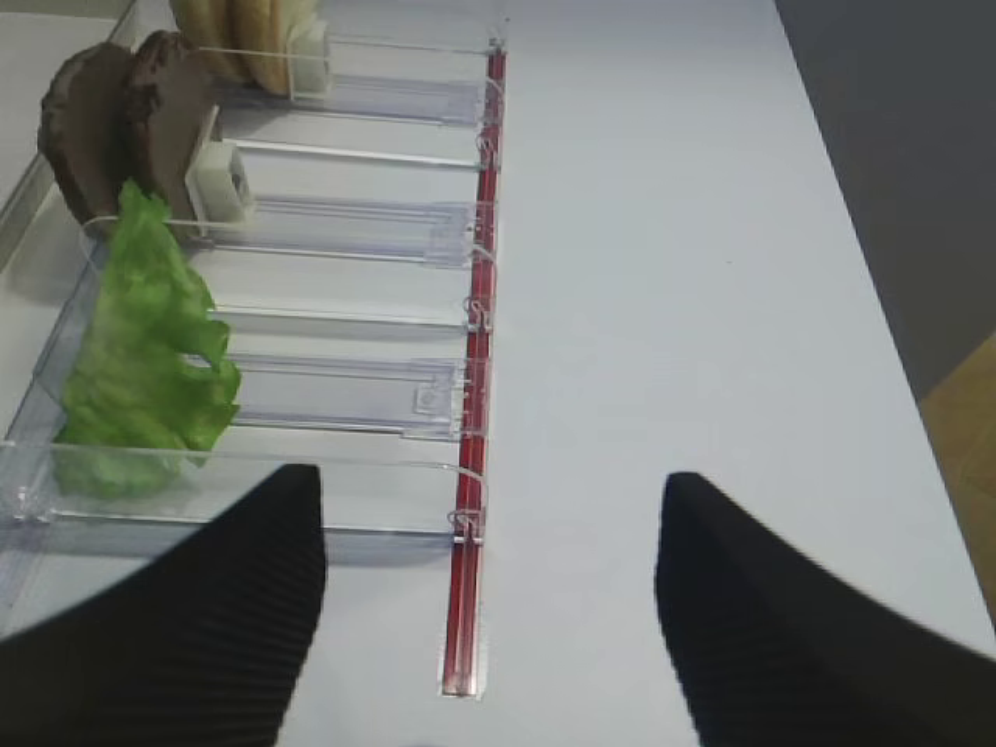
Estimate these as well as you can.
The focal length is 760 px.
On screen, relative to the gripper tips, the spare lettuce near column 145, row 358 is higher.
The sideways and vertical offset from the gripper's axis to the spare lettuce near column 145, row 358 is 4.9 in to the left and 1.3 in down.
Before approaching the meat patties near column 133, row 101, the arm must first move 5.8 in to the left and 1.9 in up.
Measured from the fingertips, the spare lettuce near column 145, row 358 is 7.6 in away.
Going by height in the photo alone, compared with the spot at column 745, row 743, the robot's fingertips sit higher.
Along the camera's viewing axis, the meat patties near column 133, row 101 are 12.2 in out.
